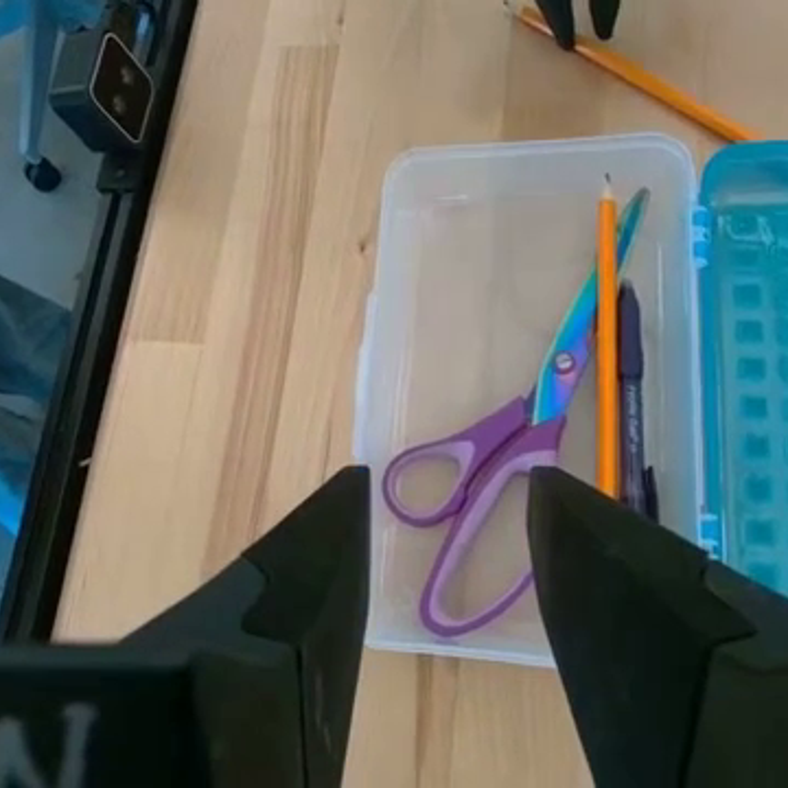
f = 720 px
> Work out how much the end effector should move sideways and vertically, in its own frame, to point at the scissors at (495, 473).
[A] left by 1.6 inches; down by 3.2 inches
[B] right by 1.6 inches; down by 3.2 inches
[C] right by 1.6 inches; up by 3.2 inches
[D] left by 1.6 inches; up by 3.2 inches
[B]
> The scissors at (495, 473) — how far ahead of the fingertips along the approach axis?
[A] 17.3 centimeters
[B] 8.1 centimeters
[A]
